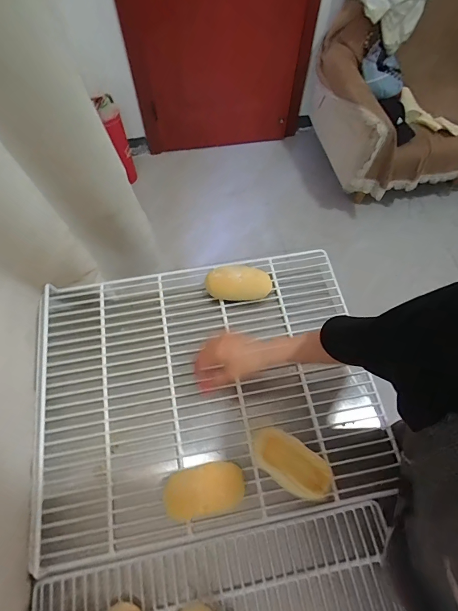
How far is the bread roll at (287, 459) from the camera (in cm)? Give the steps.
Edge pixels: (253, 435), (329, 494)
Real span ≈ 15.7 cm
Span in pixels = √((329 - 253)² + (494 - 435)²) = 96 px
Focal length ≈ 340 px
Depth = focal length · real span / span in pixels = 340 · 15.7 / 96 = 55.6 cm
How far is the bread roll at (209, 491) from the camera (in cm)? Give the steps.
Edge pixels: (163, 500), (244, 480)
Real span ≈ 13.2 cm
Span in pixels = √((244 - 163)² + (500 - 480)²) = 83 px
Depth = focal length · real span / span in pixels = 340 · 13.2 / 83 = 54.1 cm
